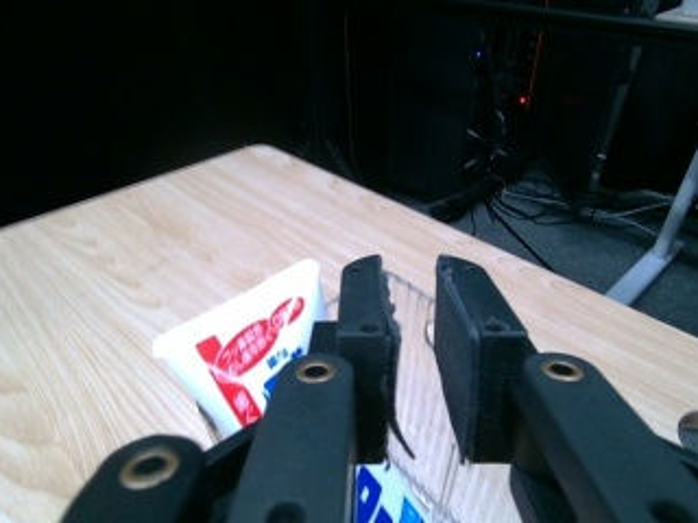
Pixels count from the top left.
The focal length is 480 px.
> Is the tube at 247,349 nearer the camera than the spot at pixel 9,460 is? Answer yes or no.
Yes
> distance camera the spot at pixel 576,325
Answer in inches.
Around 13.0 inches
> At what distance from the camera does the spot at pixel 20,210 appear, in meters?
Around 0.873 meters
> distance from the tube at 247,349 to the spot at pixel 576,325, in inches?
Around 10.3 inches
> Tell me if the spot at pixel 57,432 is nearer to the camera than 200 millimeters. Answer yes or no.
No
